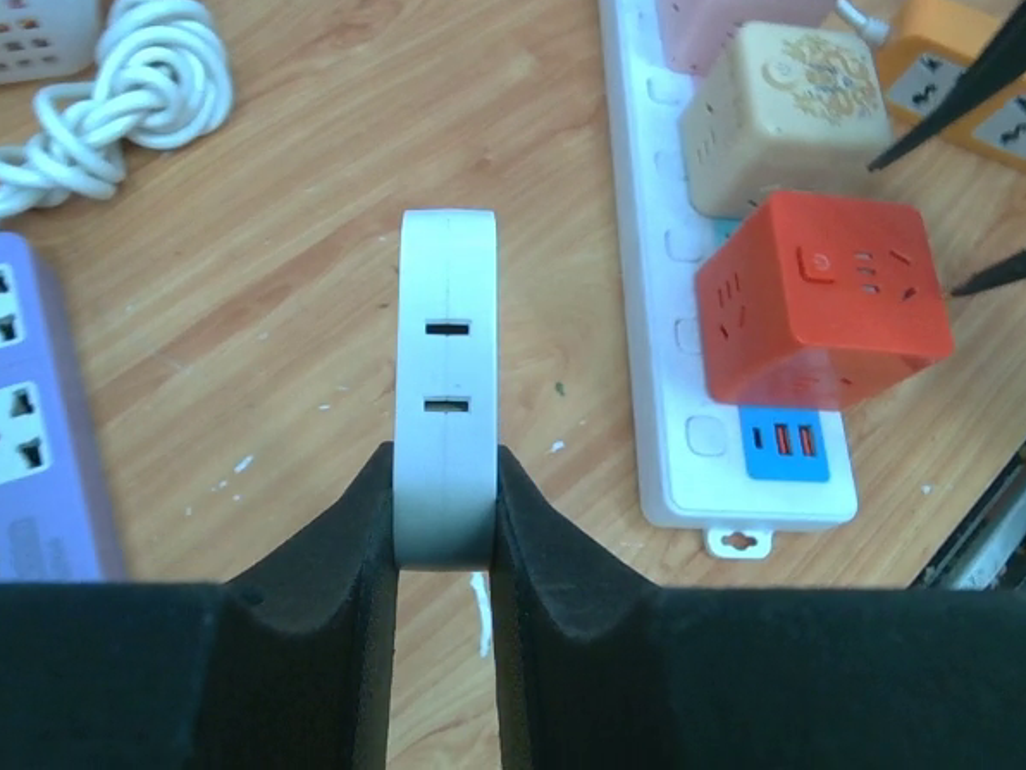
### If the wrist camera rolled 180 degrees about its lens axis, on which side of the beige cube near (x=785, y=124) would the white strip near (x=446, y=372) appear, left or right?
right

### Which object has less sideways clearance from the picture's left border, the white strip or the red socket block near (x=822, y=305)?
the white strip

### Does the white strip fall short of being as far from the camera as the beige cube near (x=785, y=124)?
yes

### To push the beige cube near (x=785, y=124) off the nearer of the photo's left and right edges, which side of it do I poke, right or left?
left

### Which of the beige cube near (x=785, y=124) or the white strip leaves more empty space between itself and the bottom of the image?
the beige cube

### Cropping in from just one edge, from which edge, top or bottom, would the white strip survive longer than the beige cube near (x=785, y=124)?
top

